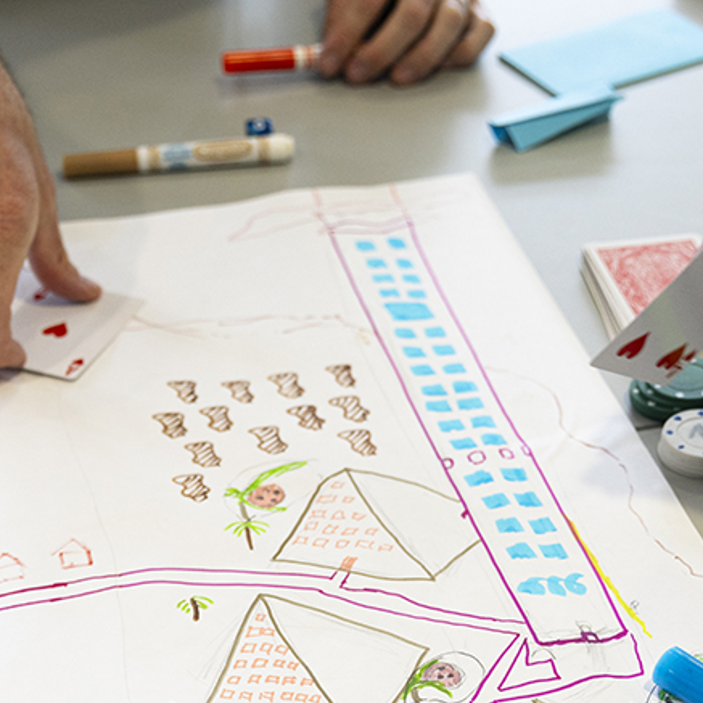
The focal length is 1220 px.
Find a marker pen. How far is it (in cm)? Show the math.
Pixel: (182, 156)
Endpoints: (63, 166), (291, 147)
Span in the image = √((291 - 63)² + (166 - 147)²) = 229 px
Real span ≈ 14.2 cm
Distance = focal length × real span / span in the image = 1220 × 14.2 / 229 = 75.7 cm
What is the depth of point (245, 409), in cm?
57.7
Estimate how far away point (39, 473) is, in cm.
54.1
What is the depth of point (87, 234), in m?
0.70
